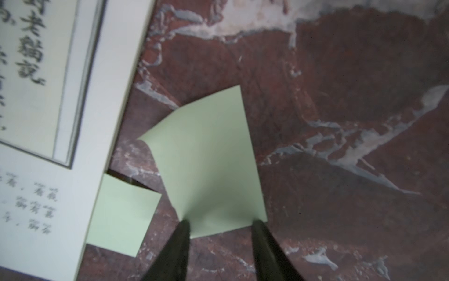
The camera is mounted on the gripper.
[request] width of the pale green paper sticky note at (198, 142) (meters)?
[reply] In reality, the pale green paper sticky note at (198, 142) is 0.051 m wide.
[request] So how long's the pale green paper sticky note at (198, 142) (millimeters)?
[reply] The longest visible dimension of the pale green paper sticky note at (198, 142) is 74 mm.
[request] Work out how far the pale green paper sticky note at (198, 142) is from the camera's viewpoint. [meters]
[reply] The pale green paper sticky note at (198, 142) has a depth from the camera of 0.080 m.
